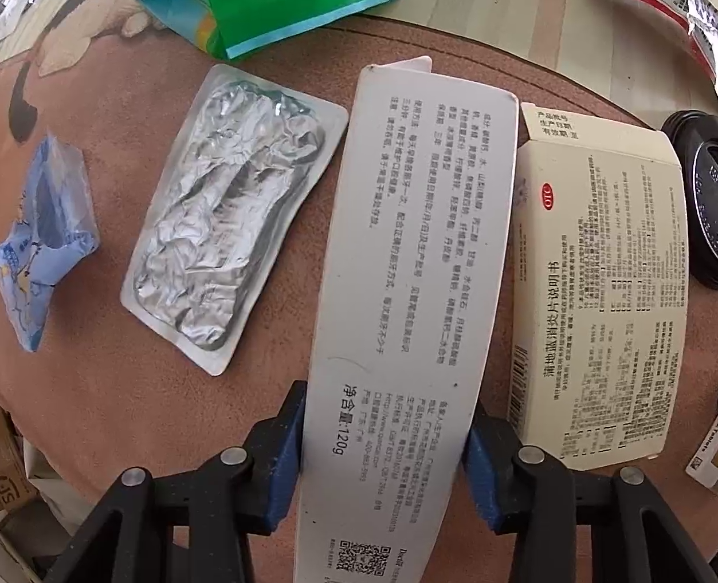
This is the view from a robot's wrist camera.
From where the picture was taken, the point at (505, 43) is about 14cm away.
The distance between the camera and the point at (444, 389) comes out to 9cm.
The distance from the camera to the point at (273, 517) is 6cm.
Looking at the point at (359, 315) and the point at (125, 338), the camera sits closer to the point at (359, 315).
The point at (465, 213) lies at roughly 9cm from the camera.
